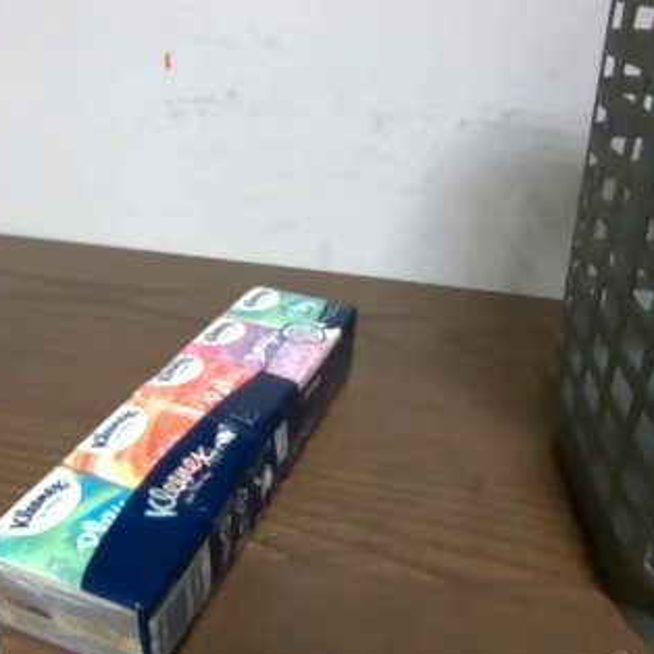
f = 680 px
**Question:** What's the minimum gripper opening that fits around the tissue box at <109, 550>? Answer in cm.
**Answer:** About 8.5 cm.

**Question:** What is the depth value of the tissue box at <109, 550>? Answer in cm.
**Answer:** About 25.2 cm.

